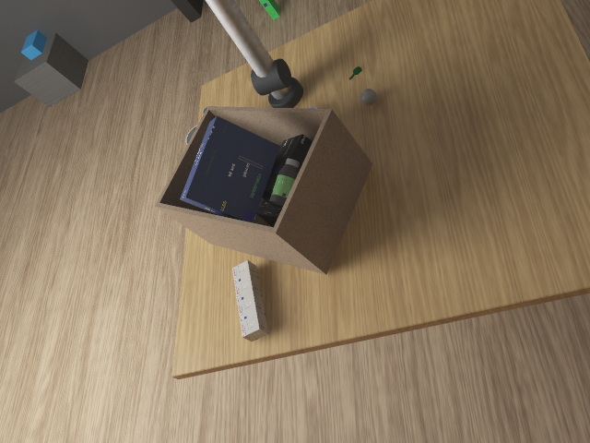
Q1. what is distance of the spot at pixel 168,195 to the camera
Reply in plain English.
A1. It's 1.31 meters away.

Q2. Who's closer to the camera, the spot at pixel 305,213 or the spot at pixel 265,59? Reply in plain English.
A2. The spot at pixel 305,213 is in front.

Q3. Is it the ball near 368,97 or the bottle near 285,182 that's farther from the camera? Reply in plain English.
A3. Probably the ball.

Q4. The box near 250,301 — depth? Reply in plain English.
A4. 1.24 meters from the camera.

